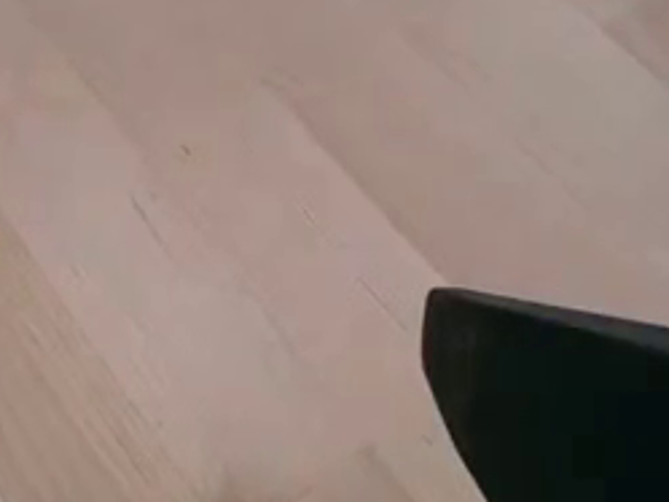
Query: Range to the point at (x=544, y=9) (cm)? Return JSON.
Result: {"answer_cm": 30.0}
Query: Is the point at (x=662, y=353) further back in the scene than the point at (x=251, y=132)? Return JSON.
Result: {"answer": false}
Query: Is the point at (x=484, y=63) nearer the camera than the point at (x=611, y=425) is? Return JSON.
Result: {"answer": false}
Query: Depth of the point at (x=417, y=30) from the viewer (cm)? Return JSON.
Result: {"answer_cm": 29.6}
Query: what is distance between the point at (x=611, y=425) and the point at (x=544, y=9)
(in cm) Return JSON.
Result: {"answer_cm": 24.1}
